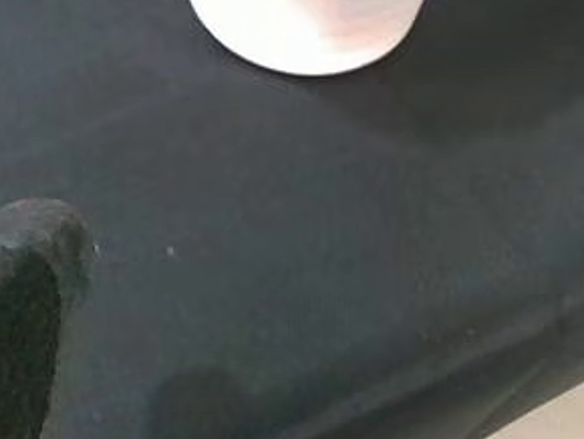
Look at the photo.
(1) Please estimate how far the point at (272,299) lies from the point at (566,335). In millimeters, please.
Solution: 71 millimeters
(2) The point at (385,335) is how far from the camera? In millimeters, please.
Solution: 190 millimeters
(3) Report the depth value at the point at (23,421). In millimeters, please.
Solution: 81 millimeters
